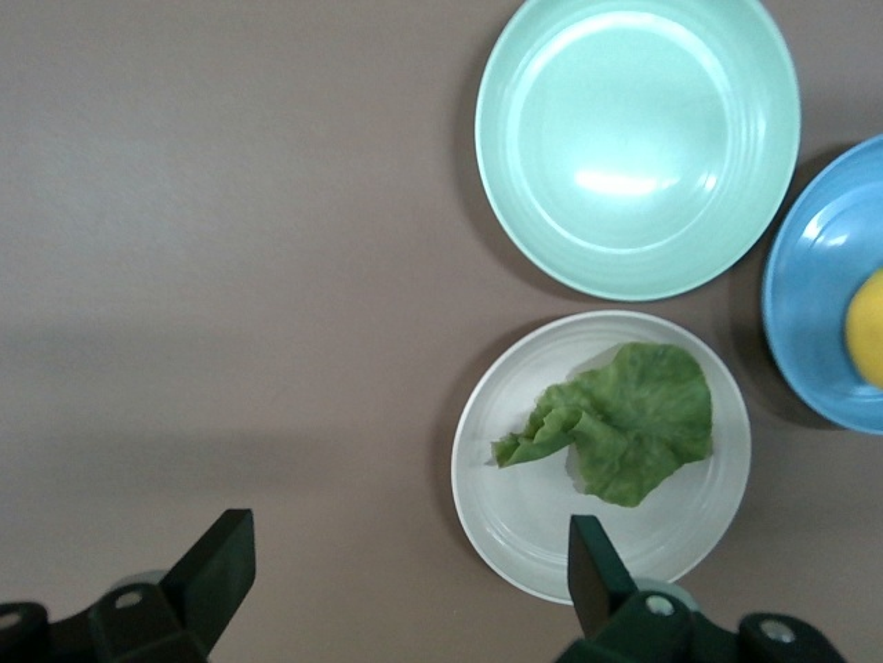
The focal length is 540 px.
> To slide the pale mint-green plate at (639,120) to the nearest side edge of the photo, which way should it move, left or right?
Right.
> Which side of the wrinkled green lettuce at (632,415) is its far side from the gripper, left or right, as the camera sees it?
Right.
> Measured horizontally, which side edge of the photo is a longer distance from the blue plate at (825,252): left or right?
Left.
> Swiping the wrinkled green lettuce at (632,415) toward the gripper: right or left, from the camera's view?
Left.
